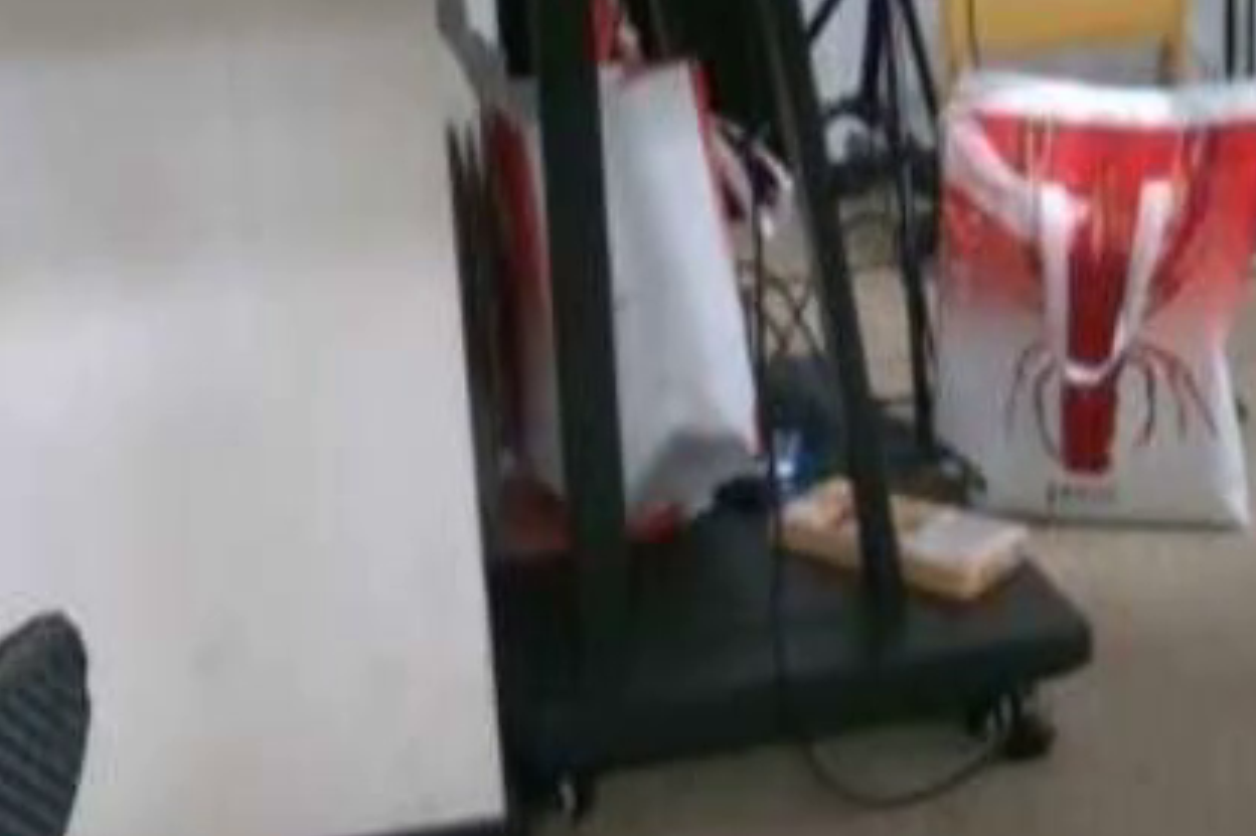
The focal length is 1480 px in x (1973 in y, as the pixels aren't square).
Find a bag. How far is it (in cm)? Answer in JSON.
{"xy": [1100, 203], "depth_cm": 133.1}
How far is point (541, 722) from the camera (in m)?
1.013
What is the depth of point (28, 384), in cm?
85.9
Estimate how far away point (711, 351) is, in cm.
113.9
